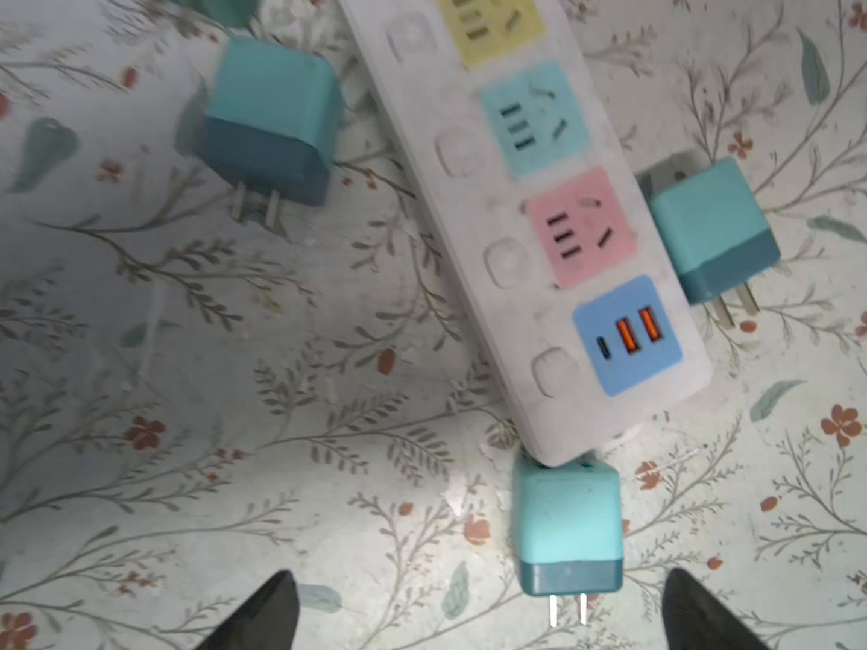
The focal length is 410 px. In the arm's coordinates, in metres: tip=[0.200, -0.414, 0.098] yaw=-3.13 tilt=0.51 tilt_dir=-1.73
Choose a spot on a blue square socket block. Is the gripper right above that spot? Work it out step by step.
Blue square socket block: pixel (528, 104)
Where the gripper would land: (456, 493)
Offset right in the picture ≈ 0.026 m
Offset up in the picture ≈ 0.143 m
Picture right, in the arm's axes = (cos(yaw), sin(yaw)) = (cos(-3.13), sin(-3.13)) = (-1.000, -0.012)
Picture up, in the arm's axes = (-sin(yaw), cos(yaw)) = (0.012, -1.000)
Move = offset right * picture right + offset up * picture up = 0.026 * (-1.000, -0.012) + 0.143 * (0.012, -1.000) = (-0.024, -0.143) m
Goal = tip + move = (0.200, -0.414) + (-0.024, -0.143) = (0.176, -0.557) m
Length of the move = sqrt((-0.024)^2 + (-0.143)^2) = 0.145 m
Lined up (within 0.02 m)? 0.145 >= 0.02, so no
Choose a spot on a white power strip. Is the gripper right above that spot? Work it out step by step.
White power strip: pixel (528, 189)
Where the gripper would land: (456, 493)
Offset right in the picture ≈ 0.025 m
Offset up in the picture ≈ 0.113 m
Picture right, in the arm's axes = (cos(yaw), sin(yaw)) = (cos(-3.13), sin(-3.13)) = (-1.000, -0.012)
Picture up, in the arm's axes = (-sin(yaw), cos(yaw)) = (0.012, -1.000)
Move = offset right * picture right + offset up * picture up = 0.025 * (-1.000, -0.012) + 0.113 * (0.012, -1.000) = (-0.024, -0.113) m
Goal = tip + move = (0.200, -0.414) + (-0.024, -0.113) = (0.176, -0.527) m
Length of the move = sqrt((-0.024)^2 + (-0.113)^2) = 0.116 m
Lined up (within 0.02 m)? 0.116 >= 0.02, so no
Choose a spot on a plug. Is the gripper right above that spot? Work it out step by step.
Plug: pixel (721, 245)
Where the gripper would land: (456, 493)
Offset right in the picture ≈ 0.104 m
Offset up in the picture ≈ 0.097 m
Picture right, in the arm's axes = (cos(yaw), sin(yaw)) = (cos(-3.13), sin(-3.13)) = (-1.000, -0.012)
Picture up, in the arm's axes = (-sin(yaw), cos(yaw)) = (0.012, -1.000)
Move = offset right * picture right + offset up * picture up = 0.104 * (-1.000, -0.012) + 0.097 * (0.012, -1.000) = (-0.103, -0.098) m
Goal = tip + move = (0.200, -0.414) + (-0.103, -0.098) = (0.097, -0.512) m
Length of the move = sqrt((-0.103)^2 + (-0.098)^2) = 0.142 m
Lined up (within 0.02 m)? 0.142 >= 0.02, so no
